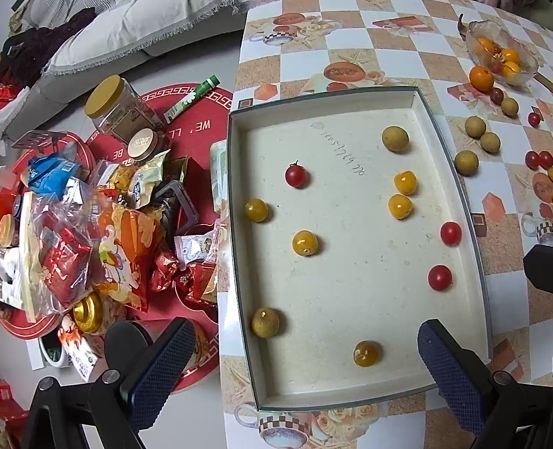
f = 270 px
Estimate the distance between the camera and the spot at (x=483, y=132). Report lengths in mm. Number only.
224
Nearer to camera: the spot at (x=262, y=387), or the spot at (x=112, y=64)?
spot at (x=262, y=387)
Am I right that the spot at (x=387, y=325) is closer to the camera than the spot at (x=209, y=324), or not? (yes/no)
yes
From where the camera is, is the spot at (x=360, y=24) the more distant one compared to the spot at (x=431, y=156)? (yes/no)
yes
